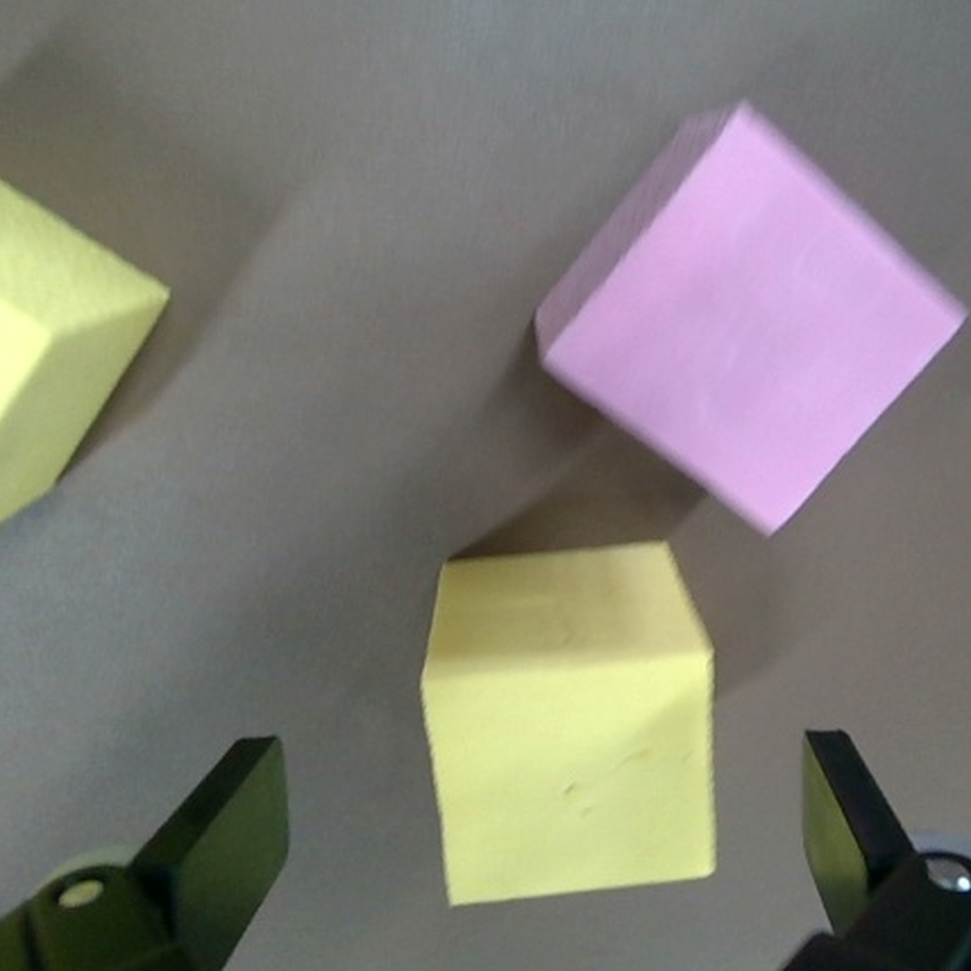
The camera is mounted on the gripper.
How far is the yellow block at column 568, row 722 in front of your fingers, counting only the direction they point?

Approx. 0.023 metres.

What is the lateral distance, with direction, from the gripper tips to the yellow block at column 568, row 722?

0.004 metres to the right.

